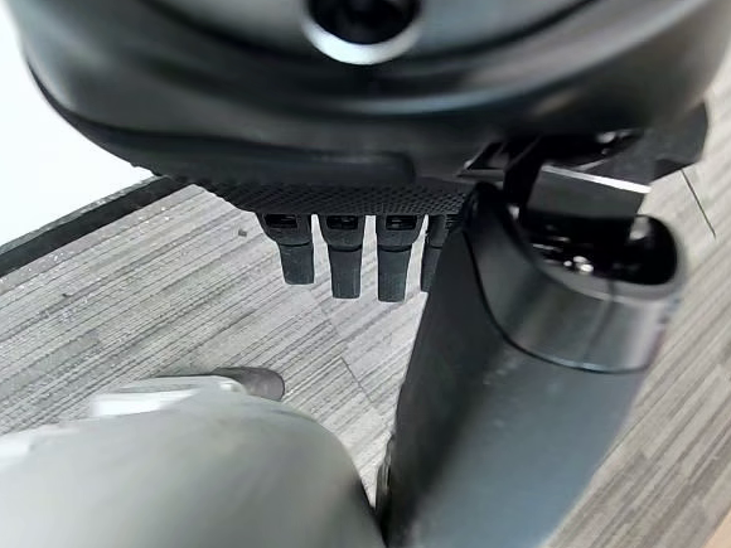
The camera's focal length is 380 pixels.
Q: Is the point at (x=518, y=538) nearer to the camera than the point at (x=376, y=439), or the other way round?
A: point at (x=518, y=538)
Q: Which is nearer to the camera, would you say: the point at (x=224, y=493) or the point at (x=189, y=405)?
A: point at (x=224, y=493)
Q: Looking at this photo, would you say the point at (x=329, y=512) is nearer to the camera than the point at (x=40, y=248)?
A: Yes
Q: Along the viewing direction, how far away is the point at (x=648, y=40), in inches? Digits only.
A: 1.7
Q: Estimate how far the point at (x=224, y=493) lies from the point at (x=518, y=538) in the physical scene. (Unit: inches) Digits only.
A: 2.4
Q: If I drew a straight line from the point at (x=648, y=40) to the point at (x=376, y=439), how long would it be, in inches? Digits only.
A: 23.7
